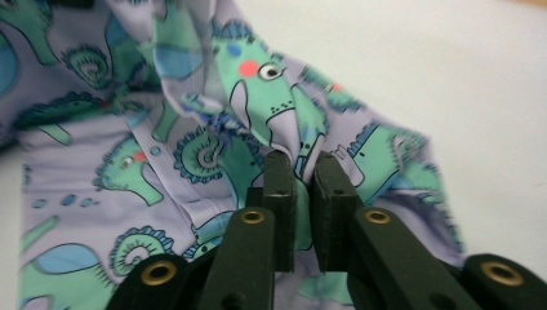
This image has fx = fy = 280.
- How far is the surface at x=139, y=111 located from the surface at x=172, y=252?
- 4.5 inches
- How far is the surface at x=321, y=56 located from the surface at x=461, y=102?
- 4.5 inches
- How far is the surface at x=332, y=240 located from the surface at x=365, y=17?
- 10.5 inches
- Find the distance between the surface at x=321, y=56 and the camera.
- 9.6 inches
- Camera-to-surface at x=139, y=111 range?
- 7.7 inches
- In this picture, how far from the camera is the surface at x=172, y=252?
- 4.7 inches
